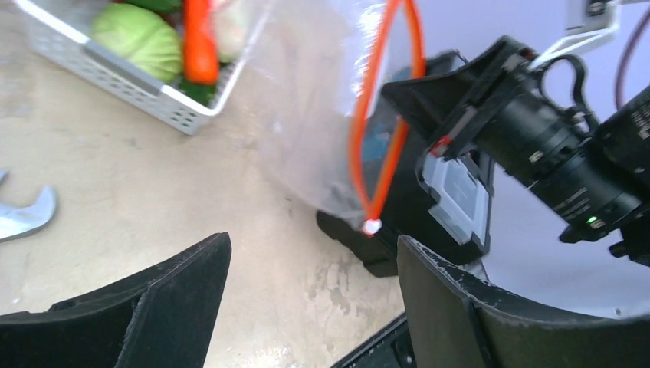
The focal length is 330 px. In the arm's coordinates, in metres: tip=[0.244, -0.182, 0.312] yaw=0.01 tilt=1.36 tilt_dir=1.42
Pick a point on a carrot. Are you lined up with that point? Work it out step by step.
Carrot: at (201, 59)
Going straight down, the gripper lands at: (154, 305)
Offset right in the image ≈ -0.026 m (measured parallel to the ground, though from here the point appears right of the landing spot)
Offset up in the image ≈ 0.286 m
Image right, in the arm's axes = (cos(yaw), sin(yaw)) = (cos(0.01), sin(0.01)) = (1.000, 0.010)
Image up, in the arm's axes = (-sin(yaw), cos(yaw)) = (-0.010, 1.000)
Move = offset right · image right + offset up · image up = -0.026 · (1.000, 0.010) + 0.286 · (-0.010, 1.000) = (-0.029, 0.286) m
New position = tip + move = (0.244, -0.182) + (-0.029, 0.286) = (0.215, 0.104) m
Length of the move = √((-0.029)² + 0.286²) = 0.287 m
Lined up (within 0.02 m)? 0.287 ≥ 0.02, so no
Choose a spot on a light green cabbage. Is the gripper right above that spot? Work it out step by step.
Light green cabbage: at (132, 31)
Going straight down, the gripper lands at: (154, 305)
Offset right in the image ≈ -0.104 m
Offset up in the image ≈ 0.269 m
Image right, in the arm's axes = (cos(yaw), sin(yaw)) = (cos(0.01), sin(0.01)) = (1.000, 0.010)
Image up, in the arm's axes = (-sin(yaw), cos(yaw)) = (-0.010, 1.000)
Move = offset right · image right + offset up · image up = -0.104 · (1.000, 0.010) + 0.269 · (-0.010, 1.000) = (-0.107, 0.268) m
New position = tip + move = (0.244, -0.182) + (-0.107, 0.268) = (0.137, 0.086) m
Length of the move = √((-0.107)² + 0.268²) = 0.289 m
Lined up (within 0.02 m)? 0.289 ≥ 0.02, so no
